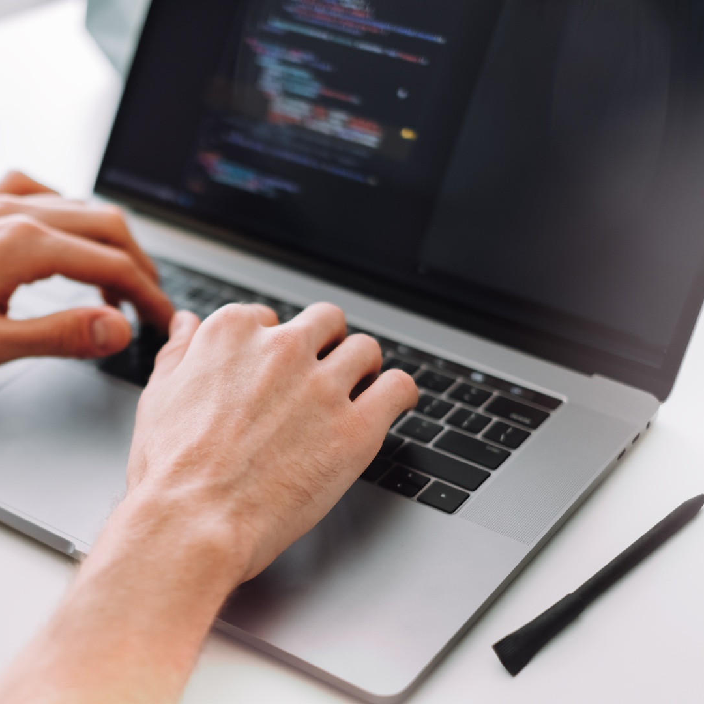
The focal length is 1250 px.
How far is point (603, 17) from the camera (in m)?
0.495
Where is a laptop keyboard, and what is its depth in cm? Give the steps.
Location: (424, 434)
Edge pixels: (138, 326), (515, 450)
Span in the image = sqrt((515 - 138)^2 + (450 - 326)^2) = 397 px
Real span: about 15.1 cm
Depth = focal length * real span / span in the image = 1250 * 15.1 / 397 = 47.5 cm
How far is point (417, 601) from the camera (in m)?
0.398
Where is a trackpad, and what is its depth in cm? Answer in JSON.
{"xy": [43, 444], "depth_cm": 46.3}
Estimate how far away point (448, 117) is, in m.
0.532
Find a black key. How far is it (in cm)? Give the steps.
Location: (441, 467)
Edge pixels: (398, 452), (484, 480)
Span in the image = sqrt((484 - 398)^2 + (480 - 452)^2) = 90 px
Real span: about 3.3 cm
Depth = focal length * real span / span in the image = 1250 * 3.3 / 90 = 45.8 cm
